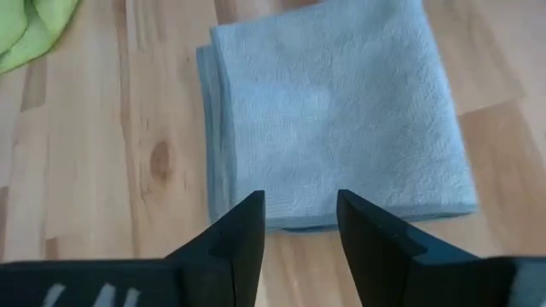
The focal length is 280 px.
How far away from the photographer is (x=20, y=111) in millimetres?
264

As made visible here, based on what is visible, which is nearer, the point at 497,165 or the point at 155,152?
the point at 497,165

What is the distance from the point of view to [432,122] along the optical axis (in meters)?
0.158

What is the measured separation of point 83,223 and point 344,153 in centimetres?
20.6

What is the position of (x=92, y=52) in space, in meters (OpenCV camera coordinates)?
(-0.173, -0.096, 0.257)

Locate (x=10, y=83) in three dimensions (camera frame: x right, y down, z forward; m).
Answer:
(-0.269, -0.072, 0.277)

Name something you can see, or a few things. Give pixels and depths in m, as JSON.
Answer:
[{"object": "towel", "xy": [333, 115], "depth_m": 0.183}]

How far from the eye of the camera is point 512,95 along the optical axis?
160 millimetres

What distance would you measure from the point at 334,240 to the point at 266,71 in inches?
4.95

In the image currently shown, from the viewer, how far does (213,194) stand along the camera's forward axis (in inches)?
7.61

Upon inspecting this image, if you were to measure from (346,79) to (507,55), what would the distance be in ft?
0.312

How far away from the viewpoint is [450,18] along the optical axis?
18.0 cm

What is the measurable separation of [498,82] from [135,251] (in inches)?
10.34

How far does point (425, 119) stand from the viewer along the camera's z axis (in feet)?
0.525

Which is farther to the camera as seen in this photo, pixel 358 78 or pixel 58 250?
pixel 58 250

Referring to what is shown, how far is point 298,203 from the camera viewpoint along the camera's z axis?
170mm

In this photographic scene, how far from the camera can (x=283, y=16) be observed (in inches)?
8.15

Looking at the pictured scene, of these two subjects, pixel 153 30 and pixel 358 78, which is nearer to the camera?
pixel 358 78
